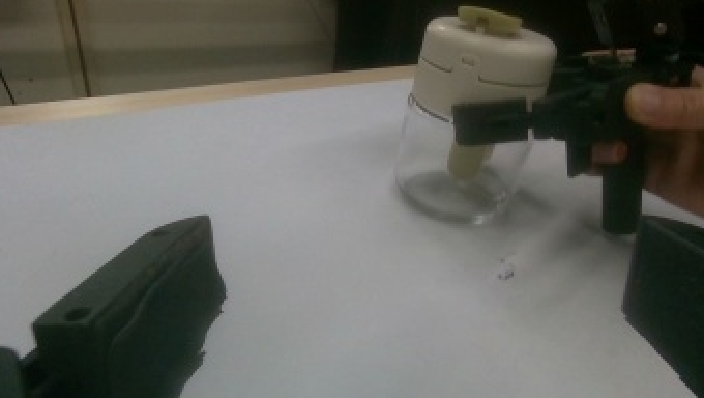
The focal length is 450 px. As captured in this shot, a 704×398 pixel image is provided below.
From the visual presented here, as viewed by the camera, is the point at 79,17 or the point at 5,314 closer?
the point at 5,314

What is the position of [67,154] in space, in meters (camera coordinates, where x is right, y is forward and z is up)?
(-0.190, 0.309, 0.030)

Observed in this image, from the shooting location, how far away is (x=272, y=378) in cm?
18.1

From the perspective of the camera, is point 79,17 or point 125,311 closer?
point 125,311

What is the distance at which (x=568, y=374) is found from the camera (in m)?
0.198

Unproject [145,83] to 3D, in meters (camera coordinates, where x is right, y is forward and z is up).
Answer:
(-0.643, 1.442, 0.360)

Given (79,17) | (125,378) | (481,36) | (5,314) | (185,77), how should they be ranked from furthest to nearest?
(185,77)
(79,17)
(481,36)
(5,314)
(125,378)

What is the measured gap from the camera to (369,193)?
0.313 metres

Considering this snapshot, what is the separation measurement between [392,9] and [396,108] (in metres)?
1.031

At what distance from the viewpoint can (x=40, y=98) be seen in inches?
50.58

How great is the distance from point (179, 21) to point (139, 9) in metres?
0.115

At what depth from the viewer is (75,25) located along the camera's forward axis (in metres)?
1.263

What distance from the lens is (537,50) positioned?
240 millimetres

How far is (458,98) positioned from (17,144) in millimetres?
292

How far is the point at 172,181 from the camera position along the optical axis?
297 millimetres

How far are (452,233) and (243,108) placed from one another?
23.2 centimetres

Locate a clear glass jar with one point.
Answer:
[462, 160]

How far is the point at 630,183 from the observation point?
25.9 centimetres
